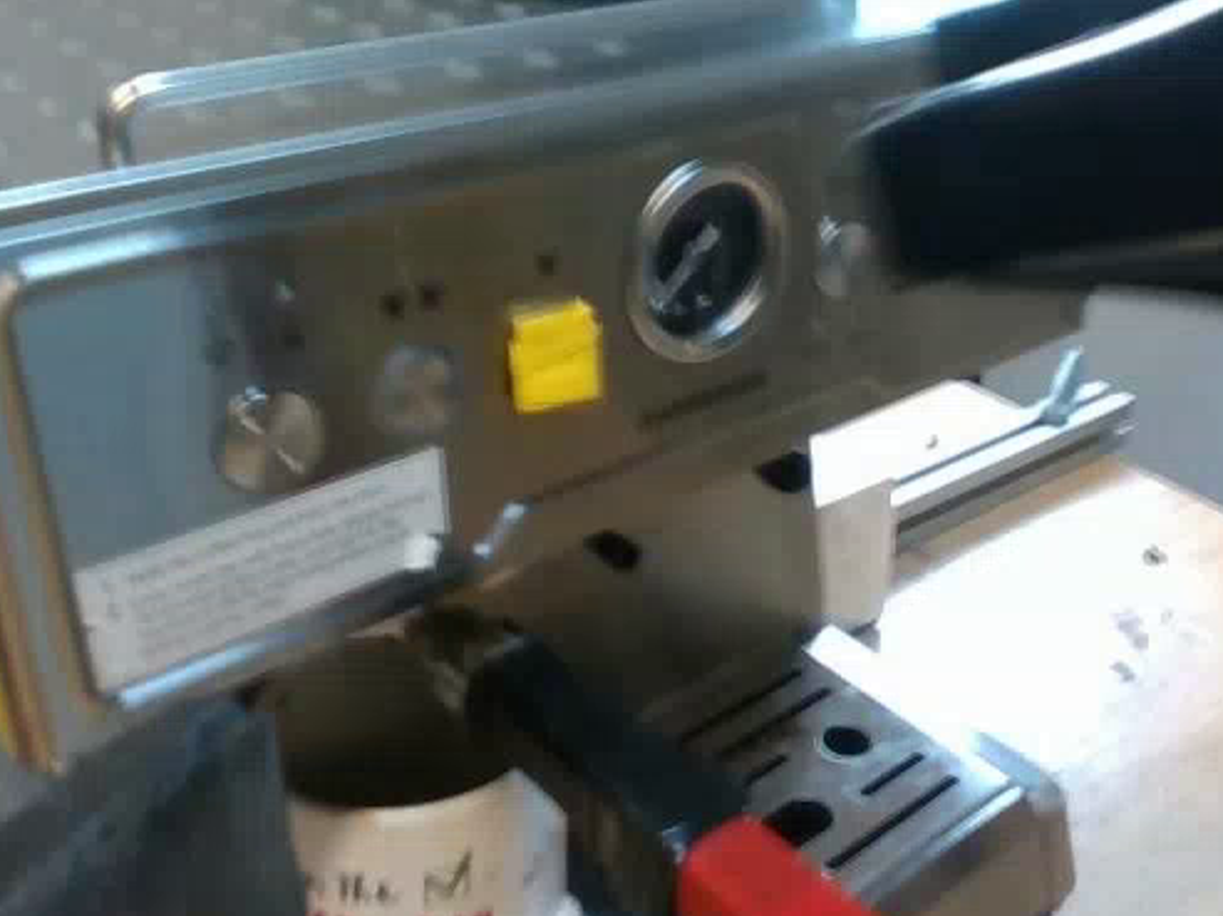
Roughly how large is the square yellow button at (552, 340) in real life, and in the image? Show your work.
Actual span ≈ 2.2 cm
Endpoints: (551, 302), (556, 408)
Apparent span = √((556 - 551)² + (408 - 302)²) = 106 px
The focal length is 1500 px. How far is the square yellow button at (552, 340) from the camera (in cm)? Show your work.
Depth = focal length · actual span / apparent span = 1500 · 2.2 / 106 = 31.1 cm
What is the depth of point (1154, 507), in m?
0.811
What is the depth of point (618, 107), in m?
0.298
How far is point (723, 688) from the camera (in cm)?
55.6
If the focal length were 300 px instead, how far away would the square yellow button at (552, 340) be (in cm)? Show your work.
Depth = focal length · actual span / apparent span = 300 · 2.2 / 106 = 6.2 cm
